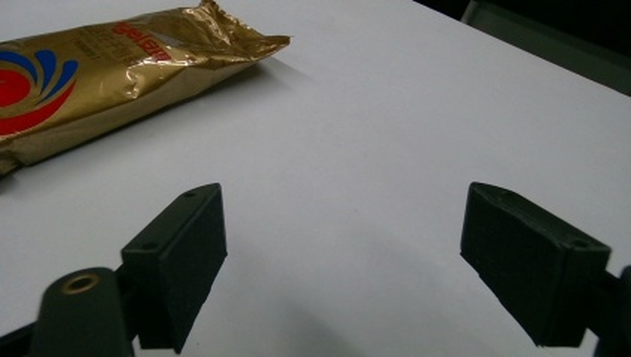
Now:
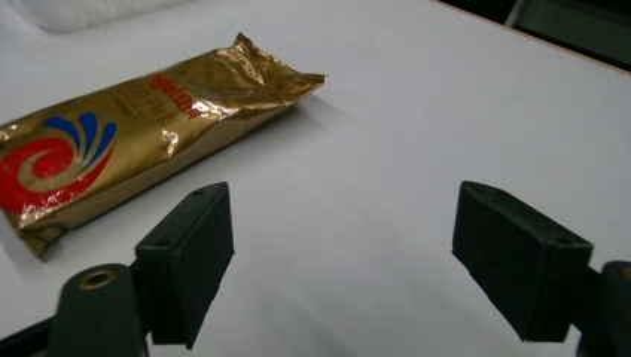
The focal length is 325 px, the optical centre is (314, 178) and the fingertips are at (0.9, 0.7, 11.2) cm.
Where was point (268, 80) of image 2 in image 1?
[234, 41]
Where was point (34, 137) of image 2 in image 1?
out of view
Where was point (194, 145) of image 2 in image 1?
[161, 88]
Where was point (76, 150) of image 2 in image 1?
[33, 83]
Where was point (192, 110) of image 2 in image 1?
[159, 55]
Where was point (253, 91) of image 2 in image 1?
[220, 48]
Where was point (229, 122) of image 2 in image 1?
[197, 70]
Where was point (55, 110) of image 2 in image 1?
[7, 46]
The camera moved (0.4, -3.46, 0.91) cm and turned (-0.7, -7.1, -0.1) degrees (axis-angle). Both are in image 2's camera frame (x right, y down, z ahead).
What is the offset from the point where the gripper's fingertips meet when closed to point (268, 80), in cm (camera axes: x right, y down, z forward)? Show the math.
Same point in image 1: (234, 41)
Lens distortion: small
Corrected for the turn = (234, 41) rotated by (0.7, 7.1, 0.1) degrees = (276, 39)
Parallax in y = 39 - 80 = -41 px
Pixels from centre = 39 - 178 = -139 px
Depth = (focal length * move down - pixels from centre * move ahead) / parallax = (325 * (-3.46) - (-139) * 0.91) / (-41) = (-1124.5 - (-126.49)) / (-41) = -998.01 / (-41) = 24.3 cm
Right of the camera = (x - centre x) * depth / focal length = (268 - 314) * 24.3 / 325 = -3.4 cm
Down from the camera = (y - centre y) * depth / focal length = (80 - 178) * 24.3 / 325 = -7.3 cm
From the fingertips = (right, down, depth) - fingertips = (-3.4, -7.3, 24.3) - (0.9, 0.7, 11.2) = (-4.3, -8.0, 13.1) cm
If I closed now, would that point be between the fingertips? no
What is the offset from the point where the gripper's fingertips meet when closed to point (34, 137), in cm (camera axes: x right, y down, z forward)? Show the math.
Same point in image 1: out of view, so can't triangulate
Depth ~ 16.4 cm
Right of the camera ~ -14.3 cm
Down from the camera ~ -2.1 cm
From the fingertips = (right, down, depth) - fingertips = (-14.3, -2.1, 16.4) - (0.9, 0.7, 11.2) = (-15.2, -2.8, 5.2) cm
If I closed now, would that point be between the fingertips? no
